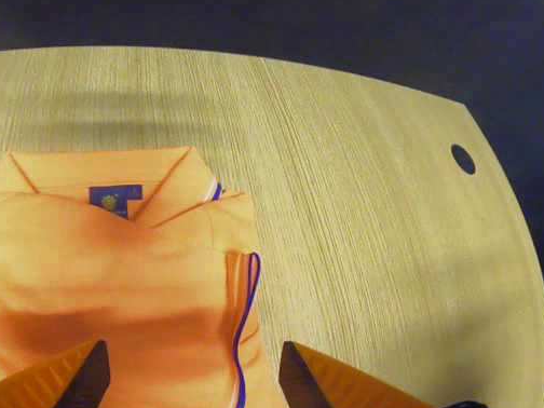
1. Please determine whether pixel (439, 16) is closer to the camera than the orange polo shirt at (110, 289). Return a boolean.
False
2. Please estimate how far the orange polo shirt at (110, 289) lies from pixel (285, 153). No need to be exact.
About 0.21 m
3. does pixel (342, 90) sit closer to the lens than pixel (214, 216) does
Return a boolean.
False
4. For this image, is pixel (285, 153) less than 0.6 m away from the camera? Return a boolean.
True
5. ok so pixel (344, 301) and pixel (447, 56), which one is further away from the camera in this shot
Pixel (447, 56)
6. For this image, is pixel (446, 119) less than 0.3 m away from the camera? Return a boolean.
False
